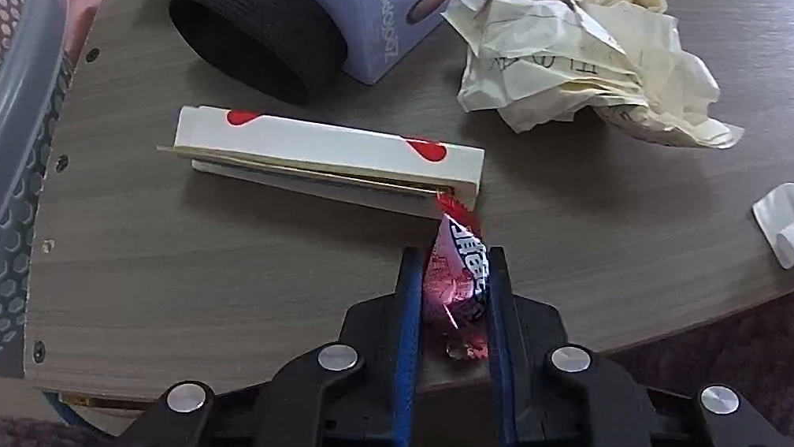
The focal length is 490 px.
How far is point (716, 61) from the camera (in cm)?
17.2
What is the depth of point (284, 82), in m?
0.15
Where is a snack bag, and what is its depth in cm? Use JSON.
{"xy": [454, 284], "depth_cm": 10.8}
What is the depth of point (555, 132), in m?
0.15
